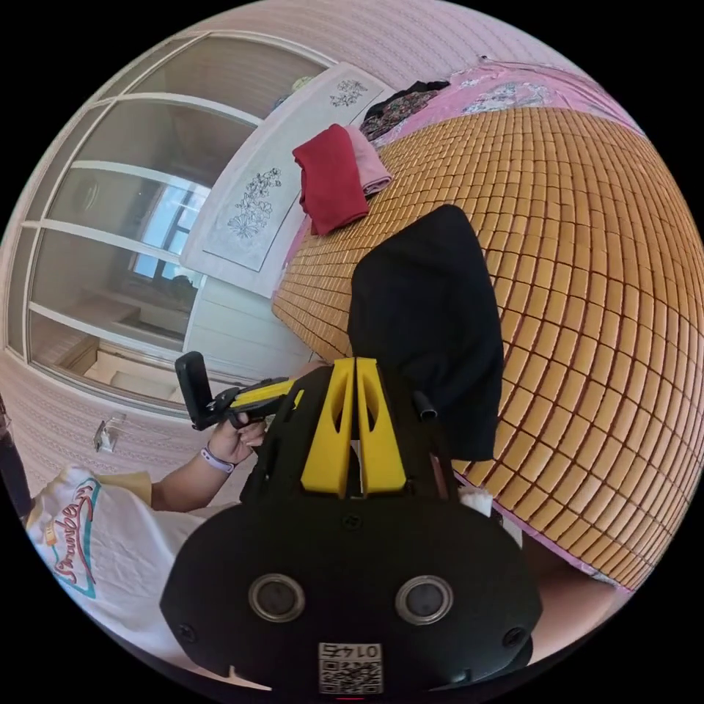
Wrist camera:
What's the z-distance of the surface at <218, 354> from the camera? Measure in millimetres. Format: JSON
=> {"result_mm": 1114}
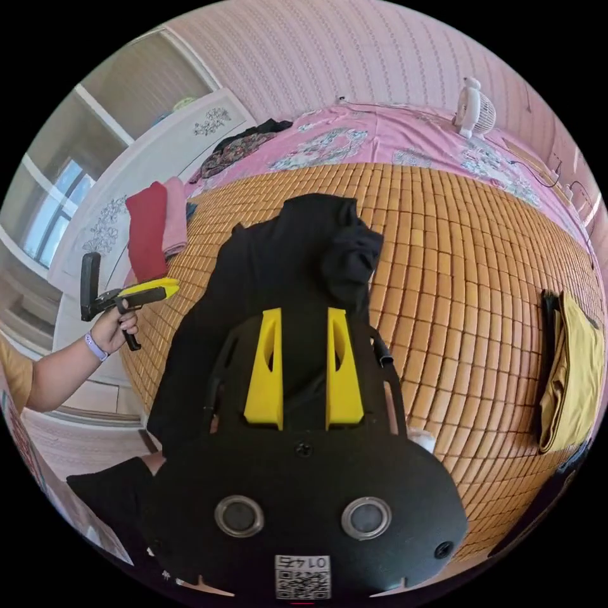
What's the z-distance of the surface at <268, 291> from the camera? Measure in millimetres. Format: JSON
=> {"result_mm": 279}
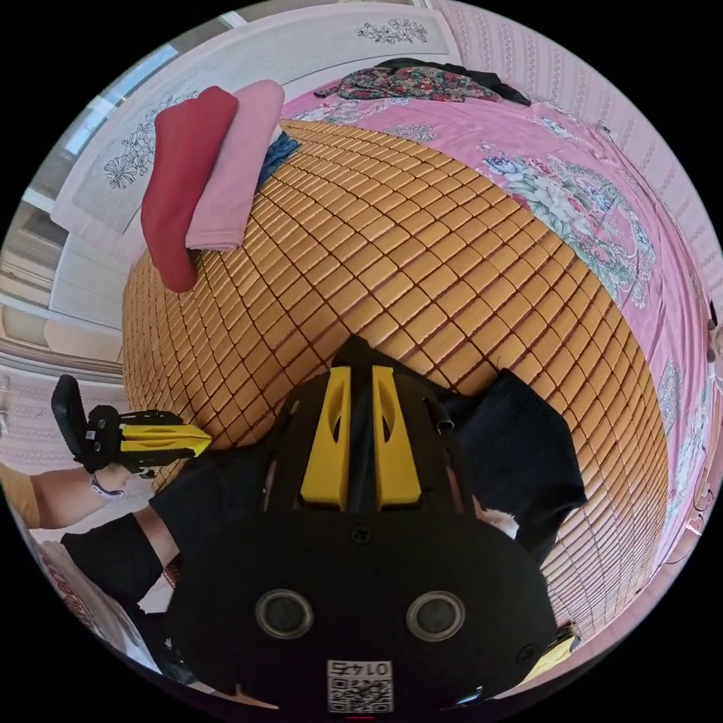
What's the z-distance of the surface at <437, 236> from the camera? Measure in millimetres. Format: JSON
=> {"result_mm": 191}
